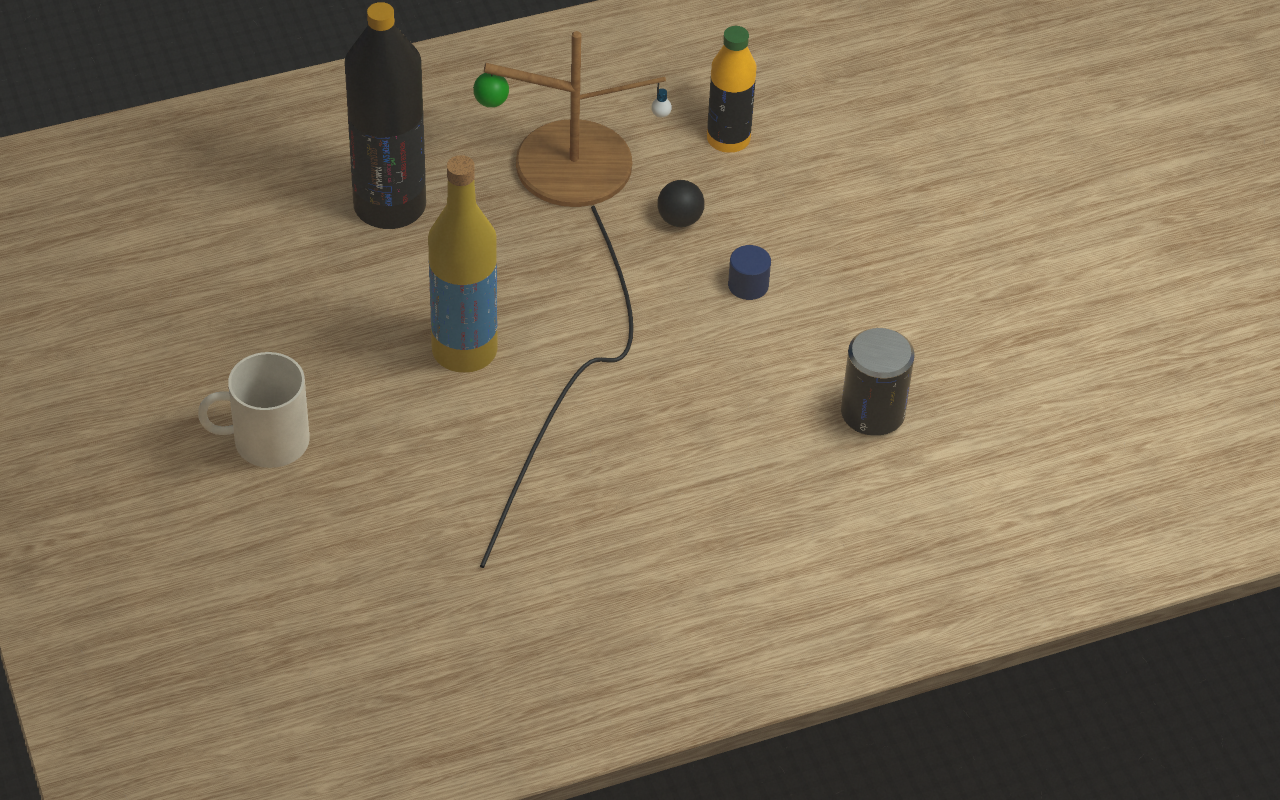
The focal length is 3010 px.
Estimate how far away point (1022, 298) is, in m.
3.554
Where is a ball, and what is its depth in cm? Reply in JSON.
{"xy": [681, 203], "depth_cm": 356.9}
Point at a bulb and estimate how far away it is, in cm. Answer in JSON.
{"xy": [661, 104], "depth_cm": 358.1}
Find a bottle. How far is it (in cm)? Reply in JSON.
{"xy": [385, 123], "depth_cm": 345.9}
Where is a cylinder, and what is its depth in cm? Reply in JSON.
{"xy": [749, 272], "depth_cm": 350.5}
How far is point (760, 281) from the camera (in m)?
3.517
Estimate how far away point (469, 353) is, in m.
3.429
